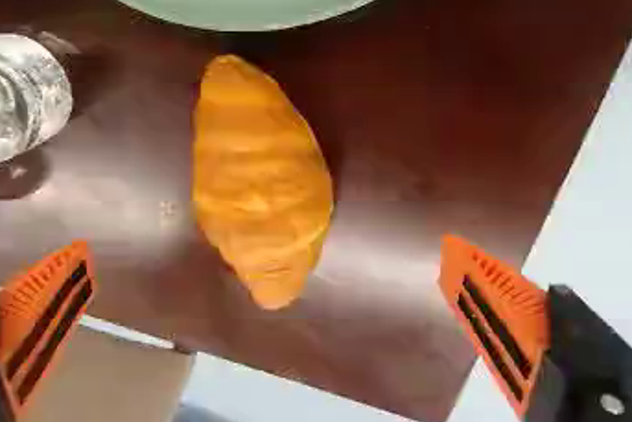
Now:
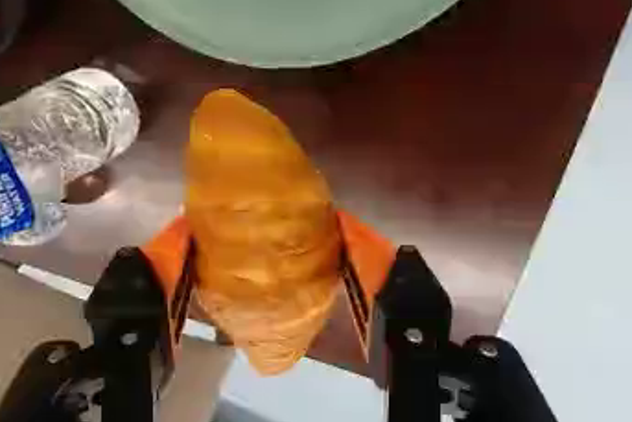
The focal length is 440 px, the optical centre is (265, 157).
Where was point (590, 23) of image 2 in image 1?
out of view
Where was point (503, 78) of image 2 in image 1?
[506, 49]
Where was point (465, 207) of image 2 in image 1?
[453, 204]
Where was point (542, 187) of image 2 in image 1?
[543, 180]
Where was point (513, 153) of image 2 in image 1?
[512, 141]
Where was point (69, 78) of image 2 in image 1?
out of view
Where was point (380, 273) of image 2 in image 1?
moved
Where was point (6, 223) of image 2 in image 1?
out of view
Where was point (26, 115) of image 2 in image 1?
out of view
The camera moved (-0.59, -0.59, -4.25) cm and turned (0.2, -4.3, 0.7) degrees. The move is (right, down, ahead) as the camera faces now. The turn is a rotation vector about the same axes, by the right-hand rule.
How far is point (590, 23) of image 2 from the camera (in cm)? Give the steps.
Match in image 1: out of view, so can't triangulate
Depth by eye ≈ 18.8 cm
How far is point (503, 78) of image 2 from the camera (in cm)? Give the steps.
Match in image 1: (506, 49)
Lens distortion: small
Without the rotation = (506, 49) rotated by (-0.2, 4.3, -0.7) degrees = (549, 42)
Shift in x = 549 - 503 = 46 px
Pixels from centre = 549 - 265 = 284 px
Depth = (focal length · move right - pixels from centre · move ahead) / shift = (440 · (-0.59) - 284 · (-4.25)) / 46 = (-259.6 - (-1207)) / 46 = 947.4 / 46 = 20.6 cm
